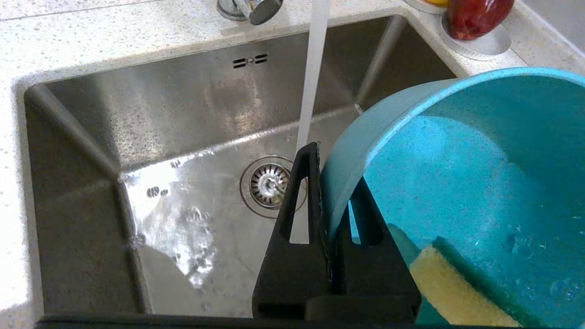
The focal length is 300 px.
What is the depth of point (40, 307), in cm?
21.3
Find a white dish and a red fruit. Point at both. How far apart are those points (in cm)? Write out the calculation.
White dish: at (484, 43), depth ≈ 41.0 cm
Red fruit: at (475, 14), depth ≈ 38.3 cm
Gap across the image ≈ 4.0 cm
Depth gap = 41.0 - 38.3 = 2.7 cm
Total distance = sqrt(gap across the image^2 + depth gap^2) = sqrt(4.0^2 + 2.7^2) = 4.8 cm
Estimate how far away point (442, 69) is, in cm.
41.5
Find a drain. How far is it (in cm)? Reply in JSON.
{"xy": [269, 185], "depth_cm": 50.0}
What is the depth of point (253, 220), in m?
0.464
